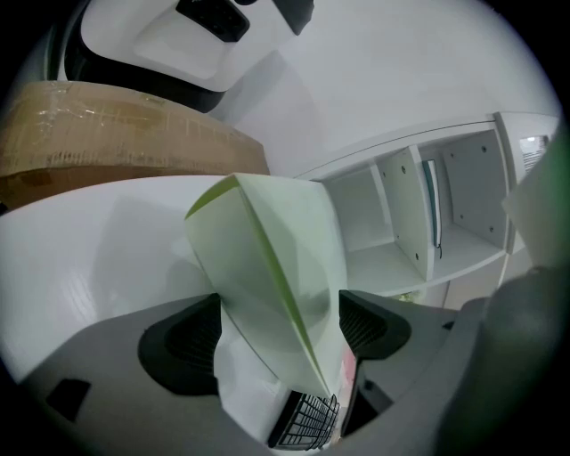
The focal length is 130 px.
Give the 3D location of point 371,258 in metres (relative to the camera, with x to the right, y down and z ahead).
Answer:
(0.262, 0.091, 0.354)

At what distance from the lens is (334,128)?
0.381 metres

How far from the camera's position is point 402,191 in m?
0.237

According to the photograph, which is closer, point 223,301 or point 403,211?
point 223,301

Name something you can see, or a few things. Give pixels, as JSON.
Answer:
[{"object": "folder", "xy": [268, 257]}]

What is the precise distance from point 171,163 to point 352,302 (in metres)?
0.268

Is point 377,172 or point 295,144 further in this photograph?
point 295,144

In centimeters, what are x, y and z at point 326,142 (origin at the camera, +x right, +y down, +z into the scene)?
(14.6, -29.4, 40.3)

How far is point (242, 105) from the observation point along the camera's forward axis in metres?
0.470

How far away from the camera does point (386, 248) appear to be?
14.30 inches

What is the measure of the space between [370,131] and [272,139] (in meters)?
0.349

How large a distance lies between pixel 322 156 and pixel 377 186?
0.282 m

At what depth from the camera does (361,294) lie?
64 mm

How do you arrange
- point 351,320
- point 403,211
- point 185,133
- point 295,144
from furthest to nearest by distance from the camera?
1. point 295,144
2. point 403,211
3. point 185,133
4. point 351,320

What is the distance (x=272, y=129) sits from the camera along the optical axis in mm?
459

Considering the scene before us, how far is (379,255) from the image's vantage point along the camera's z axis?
35.1 centimetres

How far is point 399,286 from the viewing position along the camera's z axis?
216 millimetres

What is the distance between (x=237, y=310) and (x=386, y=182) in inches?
17.53
